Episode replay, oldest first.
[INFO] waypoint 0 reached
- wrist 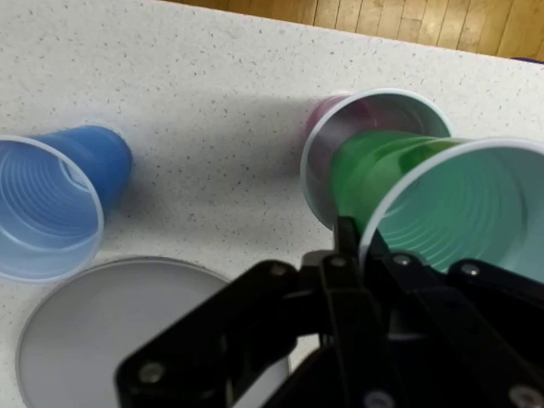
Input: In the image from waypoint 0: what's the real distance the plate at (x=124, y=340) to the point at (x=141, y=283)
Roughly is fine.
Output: 3 inches
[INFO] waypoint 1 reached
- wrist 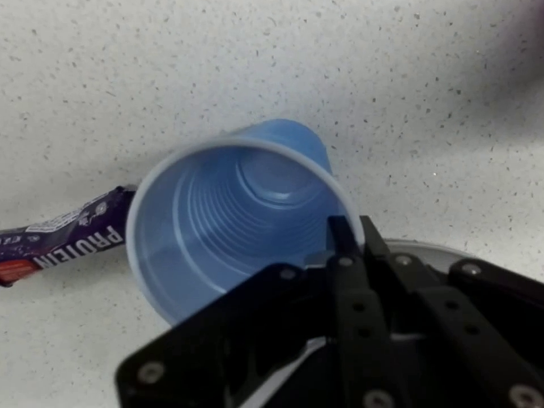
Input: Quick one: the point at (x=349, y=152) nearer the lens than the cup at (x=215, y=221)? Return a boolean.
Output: False
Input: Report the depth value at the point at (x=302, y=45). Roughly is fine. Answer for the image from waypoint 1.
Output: 10 inches
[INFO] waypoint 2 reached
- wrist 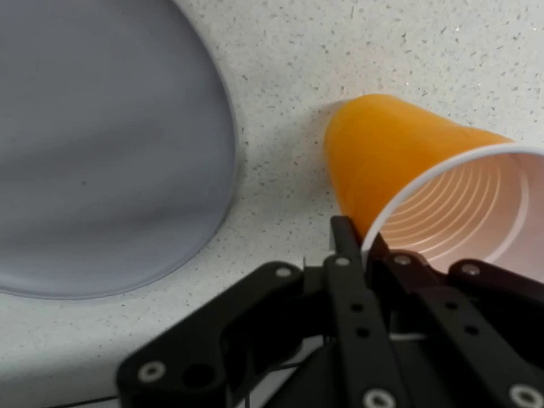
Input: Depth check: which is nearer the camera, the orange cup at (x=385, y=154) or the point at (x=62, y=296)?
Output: The orange cup at (x=385, y=154)
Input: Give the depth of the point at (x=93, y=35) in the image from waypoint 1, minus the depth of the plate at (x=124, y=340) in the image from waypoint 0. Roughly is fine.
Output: -6 inches
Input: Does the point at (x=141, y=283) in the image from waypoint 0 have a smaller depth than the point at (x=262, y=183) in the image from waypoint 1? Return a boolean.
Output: False
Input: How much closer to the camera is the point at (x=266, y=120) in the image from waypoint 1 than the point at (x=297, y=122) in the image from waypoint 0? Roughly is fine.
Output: 3 inches
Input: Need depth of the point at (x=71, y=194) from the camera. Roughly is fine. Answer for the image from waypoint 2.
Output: 11 inches
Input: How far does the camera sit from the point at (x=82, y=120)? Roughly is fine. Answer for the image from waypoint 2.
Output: 10 inches
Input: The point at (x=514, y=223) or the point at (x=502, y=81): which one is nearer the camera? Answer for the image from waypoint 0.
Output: The point at (x=514, y=223)
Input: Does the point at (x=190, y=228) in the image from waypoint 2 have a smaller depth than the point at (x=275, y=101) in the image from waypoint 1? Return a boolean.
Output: False
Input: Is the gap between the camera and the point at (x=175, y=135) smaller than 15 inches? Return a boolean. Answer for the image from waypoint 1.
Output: True
